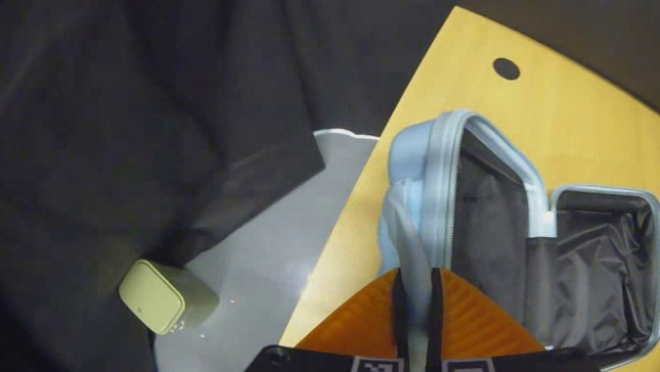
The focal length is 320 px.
Along the optical axis, what's the offset from the spot at (521,69) to the spot at (289,254) (millimeters)? A rough figure will do. Answer: about 645 millimetres
Report the point-to-point distance between the spot at (548,273) and the spot at (573,356). (Unit: millimeters) A rough figure will do. Answer: about 278 millimetres
Determine whether the spot at (268,357) or the spot at (483,182) is closer to the camera. Answer: the spot at (268,357)
Distance of the spot at (492,287) from the lens (millimeters)? A rough figure will do. Answer: about 293 millimetres
Does the spot at (573,356) lie farther from the camera than the spot at (548,273)? True or false? Answer: false
What's the straight distance from the spot at (483,182) over to the spot at (268,357) (millimeters)? A rough figure will do. Answer: about 320 millimetres
